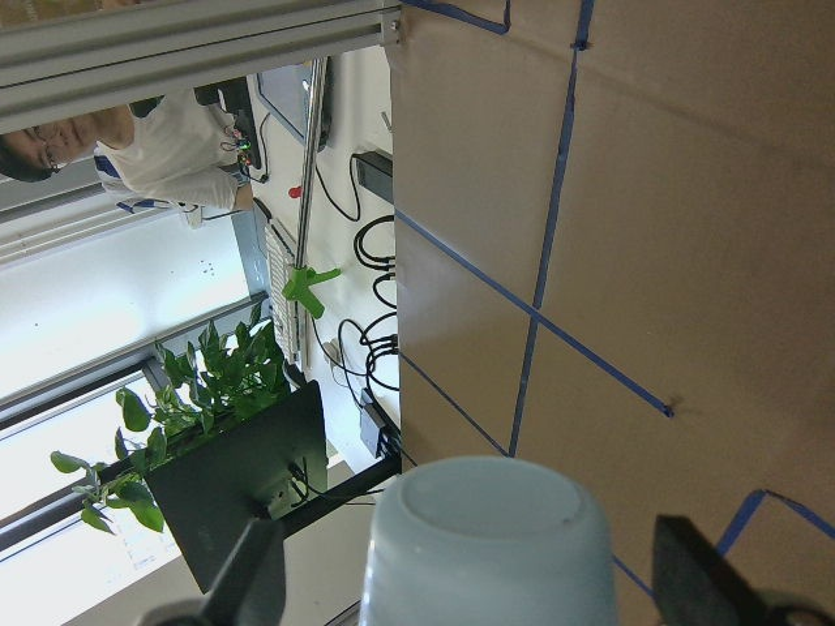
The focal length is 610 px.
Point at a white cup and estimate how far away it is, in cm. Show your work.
Pixel: (485, 540)
Edges: (371, 541), (608, 541)
Apparent size = 608 - 371 = 237 px
Real size: about 5.5 cm
Depth = focal length * real size / apparent size = 610 * 5.5 / 237 = 14.2 cm
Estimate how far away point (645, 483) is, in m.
0.57
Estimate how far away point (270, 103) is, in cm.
102.4
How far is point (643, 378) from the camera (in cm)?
51.2
